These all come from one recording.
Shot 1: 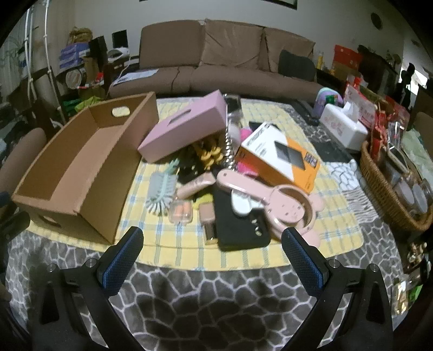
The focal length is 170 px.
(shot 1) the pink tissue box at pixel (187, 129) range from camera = 264 millimeters
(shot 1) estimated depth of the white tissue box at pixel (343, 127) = 369 millimeters
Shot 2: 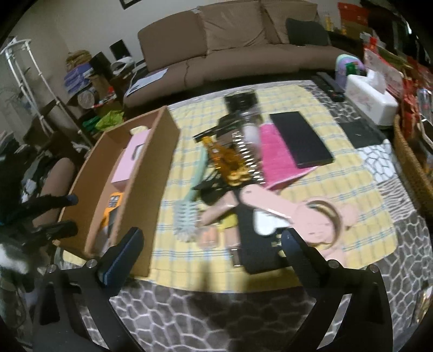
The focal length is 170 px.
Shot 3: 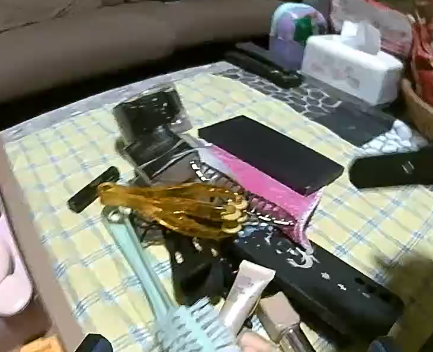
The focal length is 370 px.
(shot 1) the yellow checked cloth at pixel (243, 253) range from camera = 207 millimeters
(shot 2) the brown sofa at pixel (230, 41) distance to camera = 995 millimeters
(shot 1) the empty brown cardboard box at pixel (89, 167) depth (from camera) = 308 millimeters
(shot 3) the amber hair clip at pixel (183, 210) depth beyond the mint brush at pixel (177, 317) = 74 millimeters
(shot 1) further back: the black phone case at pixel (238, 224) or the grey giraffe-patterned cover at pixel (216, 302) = the black phone case
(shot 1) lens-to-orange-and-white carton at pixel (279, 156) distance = 265 millimeters
